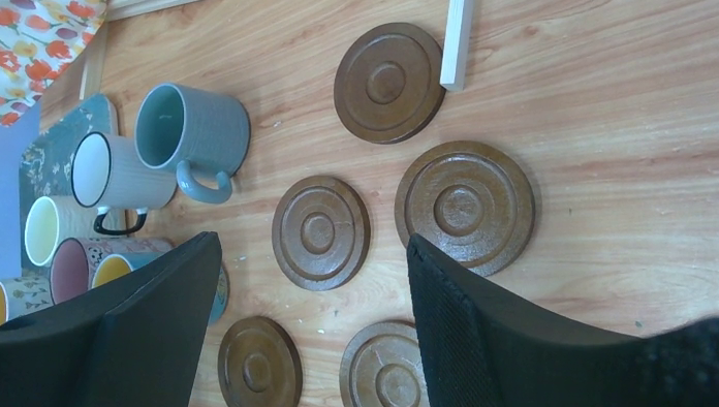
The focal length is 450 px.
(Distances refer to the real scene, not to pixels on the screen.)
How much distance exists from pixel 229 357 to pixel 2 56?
522 mm

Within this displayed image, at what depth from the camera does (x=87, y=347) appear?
0.066 m

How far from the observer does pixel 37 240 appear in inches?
22.21

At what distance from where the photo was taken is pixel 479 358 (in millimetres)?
78

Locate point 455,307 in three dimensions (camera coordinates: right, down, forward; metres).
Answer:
(0.019, 0.021, 0.093)

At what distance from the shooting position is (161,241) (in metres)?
0.541

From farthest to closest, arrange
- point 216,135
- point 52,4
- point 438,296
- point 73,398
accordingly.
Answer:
point 52,4 → point 216,135 → point 438,296 → point 73,398

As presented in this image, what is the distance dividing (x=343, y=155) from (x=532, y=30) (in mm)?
191

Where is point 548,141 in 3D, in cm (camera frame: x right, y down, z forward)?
(13.8, -4.6, 33.5)

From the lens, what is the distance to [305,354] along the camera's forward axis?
0.434 m

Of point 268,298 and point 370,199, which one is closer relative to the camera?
point 370,199

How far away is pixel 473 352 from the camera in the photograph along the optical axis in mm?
82

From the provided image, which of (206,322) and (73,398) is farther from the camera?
(206,322)

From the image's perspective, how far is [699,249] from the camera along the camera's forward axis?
0.943 ft

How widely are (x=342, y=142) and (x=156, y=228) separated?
0.998 feet

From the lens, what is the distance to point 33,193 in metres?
0.757

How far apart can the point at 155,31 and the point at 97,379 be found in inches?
25.62

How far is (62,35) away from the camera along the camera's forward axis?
1.916ft

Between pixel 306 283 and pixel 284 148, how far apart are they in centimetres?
14.3

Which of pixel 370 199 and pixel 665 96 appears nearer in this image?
pixel 665 96

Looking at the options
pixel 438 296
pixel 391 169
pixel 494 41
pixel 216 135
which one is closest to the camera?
pixel 438 296

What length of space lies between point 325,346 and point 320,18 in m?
0.329

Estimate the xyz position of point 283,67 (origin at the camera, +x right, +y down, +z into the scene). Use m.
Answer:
(-0.083, -0.148, 0.473)
